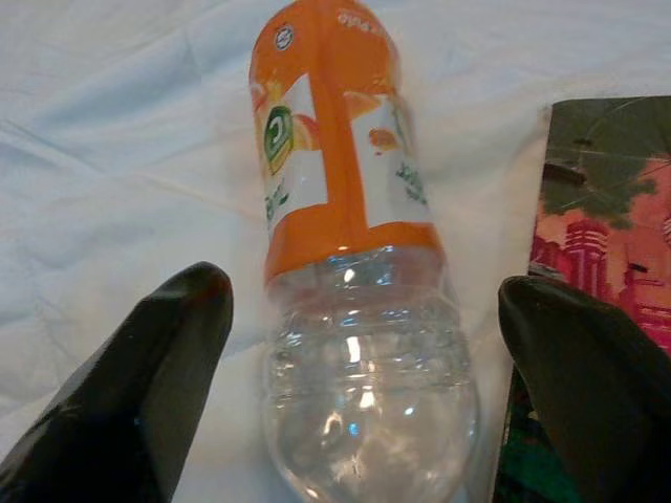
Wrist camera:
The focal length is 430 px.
Depth to the orange bottle seen at column 346, row 263, please.
A. 0.235 meters B. 0.113 meters
=> B
what depth is point column 31, row 66 at
A. 0.350 meters B. 0.514 meters C. 0.162 meters D. 0.238 meters
=> D
I want to know how far point column 23, row 310 is from the camera.
A. 0.165 meters B. 0.053 meters C. 0.093 meters D. 0.030 meters
=> A
Looking at this photo, what's the depth of point column 19, row 234?
A. 0.357 meters B. 0.714 meters C. 0.179 meters
=> C
Estimate how far from the lens point column 495, row 456 is.
A. 0.055 meters B. 0.112 meters
=> B
How long would a straight line from point column 495, row 456 to the orange bottle seen at column 346, row 263 be?
A. 0.064 meters B. 0.031 meters
=> A
Point column 448, row 206 closer than 0.3 meters to the lens?
A. No B. Yes
=> B
